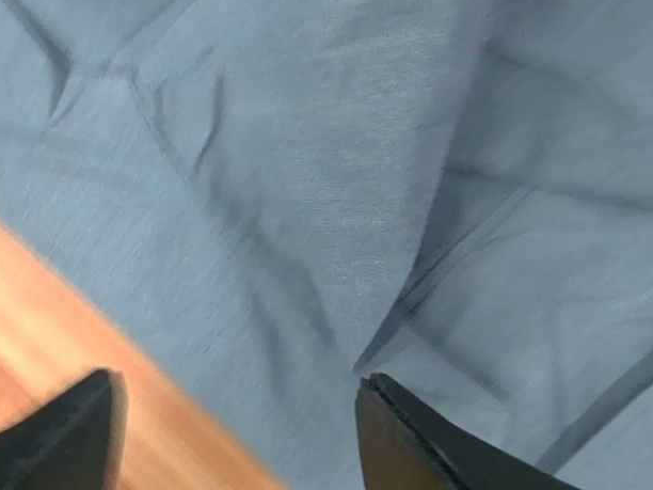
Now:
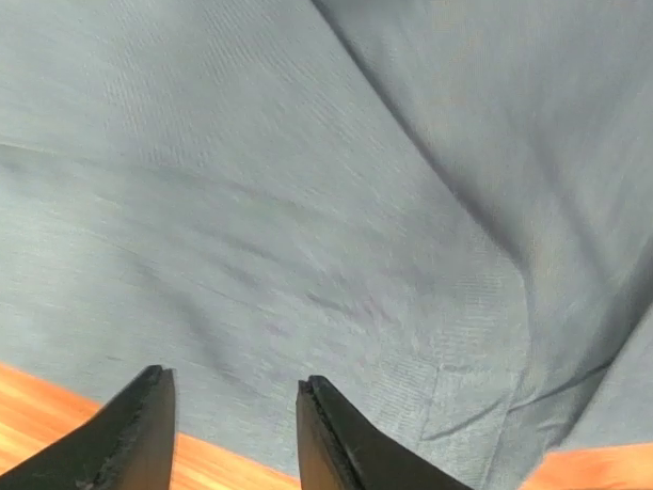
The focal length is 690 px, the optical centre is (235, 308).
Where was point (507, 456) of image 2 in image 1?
out of view
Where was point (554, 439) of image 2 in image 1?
out of view
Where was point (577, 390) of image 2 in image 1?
out of view
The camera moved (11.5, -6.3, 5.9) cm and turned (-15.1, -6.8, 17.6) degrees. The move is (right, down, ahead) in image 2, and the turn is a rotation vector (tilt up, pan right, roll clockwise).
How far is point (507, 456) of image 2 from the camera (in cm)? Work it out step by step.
Match in image 1: out of view, so can't triangulate
Depth by eye ≈ 23.5 cm
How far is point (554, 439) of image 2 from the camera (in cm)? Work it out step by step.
Match in image 1: out of view, so can't triangulate
Depth by eye ≈ 22.9 cm
